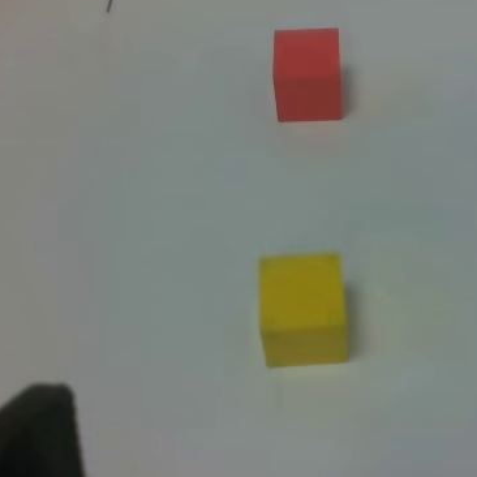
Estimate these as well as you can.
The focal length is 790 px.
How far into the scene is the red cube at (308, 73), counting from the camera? roughly 47 cm
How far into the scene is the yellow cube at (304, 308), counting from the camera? roughly 37 cm
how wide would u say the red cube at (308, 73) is roughly 4 cm
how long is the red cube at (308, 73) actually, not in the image roughly 6 cm
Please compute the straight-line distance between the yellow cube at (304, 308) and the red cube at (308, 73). roughly 16 cm
